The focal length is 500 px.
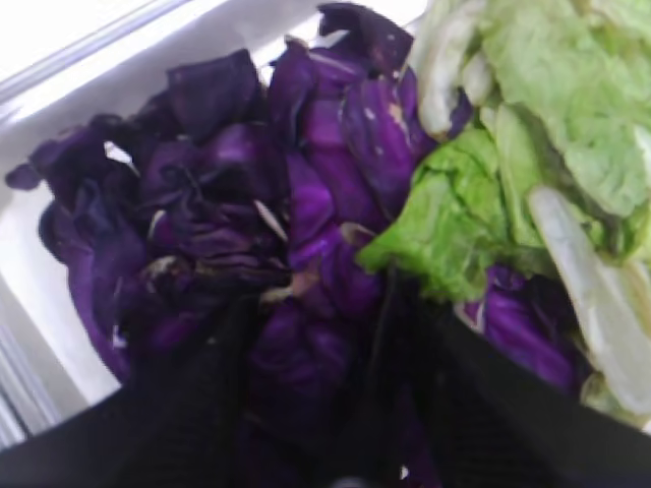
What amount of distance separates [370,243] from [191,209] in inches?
1.61

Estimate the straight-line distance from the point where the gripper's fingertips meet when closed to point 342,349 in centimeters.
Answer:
1.1

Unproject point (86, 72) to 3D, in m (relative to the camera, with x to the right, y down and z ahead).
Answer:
(-0.051, -0.032, 0.107)

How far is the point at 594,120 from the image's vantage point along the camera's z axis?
113 millimetres

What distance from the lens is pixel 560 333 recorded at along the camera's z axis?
12.3cm

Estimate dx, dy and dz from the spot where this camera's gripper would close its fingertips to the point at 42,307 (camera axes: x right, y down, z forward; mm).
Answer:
(-80, -4, 18)

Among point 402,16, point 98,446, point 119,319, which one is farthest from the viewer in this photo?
point 402,16

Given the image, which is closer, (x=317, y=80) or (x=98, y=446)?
(x=98, y=446)

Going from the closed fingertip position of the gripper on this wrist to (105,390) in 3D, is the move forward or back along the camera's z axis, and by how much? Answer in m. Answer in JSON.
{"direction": "forward", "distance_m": 0.021}

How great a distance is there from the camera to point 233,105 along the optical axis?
0.114 meters

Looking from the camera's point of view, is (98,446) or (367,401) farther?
(367,401)

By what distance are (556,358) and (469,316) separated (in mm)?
25

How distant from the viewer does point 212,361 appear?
0.296 ft

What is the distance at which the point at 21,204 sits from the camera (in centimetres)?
13.6

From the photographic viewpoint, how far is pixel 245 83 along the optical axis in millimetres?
115

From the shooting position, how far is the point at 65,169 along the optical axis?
4.27 inches

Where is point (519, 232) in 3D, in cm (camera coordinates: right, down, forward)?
(4.6, 0.3, 11.9)

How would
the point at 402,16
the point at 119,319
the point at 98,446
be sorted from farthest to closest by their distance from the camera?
the point at 402,16
the point at 119,319
the point at 98,446

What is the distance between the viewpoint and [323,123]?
112 millimetres

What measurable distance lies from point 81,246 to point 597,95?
0.120 metres

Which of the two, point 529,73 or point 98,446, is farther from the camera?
point 529,73

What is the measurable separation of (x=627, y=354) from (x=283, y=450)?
81 mm

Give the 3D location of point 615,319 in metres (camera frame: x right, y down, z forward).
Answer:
(0.064, 0.022, 0.112)

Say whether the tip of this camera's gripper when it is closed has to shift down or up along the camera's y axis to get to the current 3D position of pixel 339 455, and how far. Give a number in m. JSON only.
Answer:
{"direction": "down", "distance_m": 0.023}

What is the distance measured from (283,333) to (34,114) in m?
0.071

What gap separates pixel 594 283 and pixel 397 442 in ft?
0.190

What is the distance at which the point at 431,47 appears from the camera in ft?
0.385
